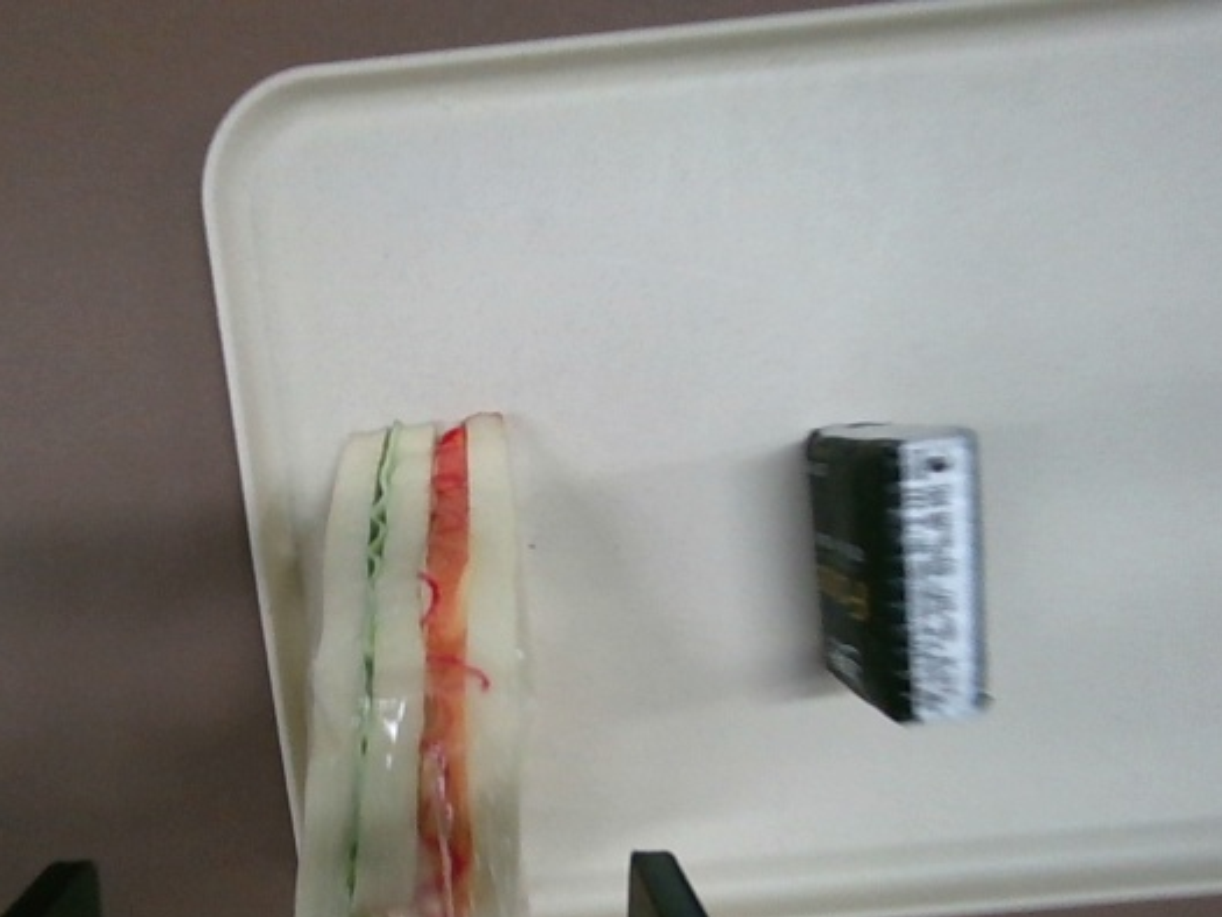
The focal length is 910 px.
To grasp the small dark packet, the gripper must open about 4.6 centimeters.
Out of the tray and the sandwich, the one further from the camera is the tray.
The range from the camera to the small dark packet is 22.3 centimeters.
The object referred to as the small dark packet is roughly 7.5 centimeters long.
